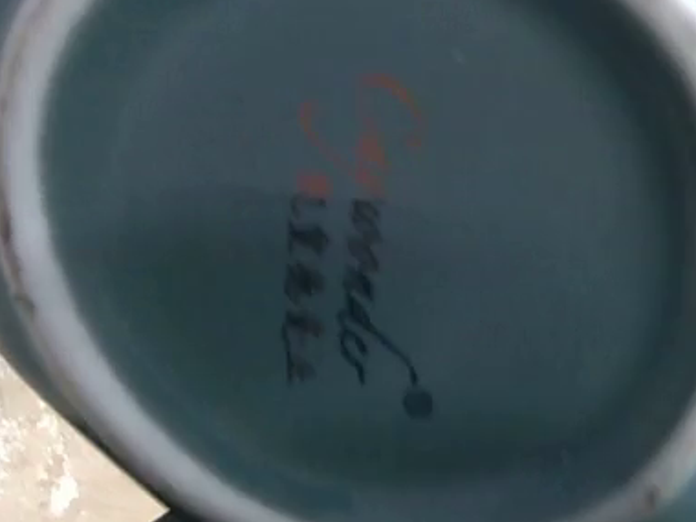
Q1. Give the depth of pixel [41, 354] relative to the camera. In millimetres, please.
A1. Roughly 64 mm.

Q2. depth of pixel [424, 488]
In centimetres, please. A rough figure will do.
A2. Depth: 7 cm.

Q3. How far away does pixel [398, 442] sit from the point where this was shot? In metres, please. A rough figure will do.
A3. 0.07 m or so.

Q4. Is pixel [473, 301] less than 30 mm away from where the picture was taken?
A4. no

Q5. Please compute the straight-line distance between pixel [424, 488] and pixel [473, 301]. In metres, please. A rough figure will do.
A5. Just about 0.02 m.

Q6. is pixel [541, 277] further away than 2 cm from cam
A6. yes

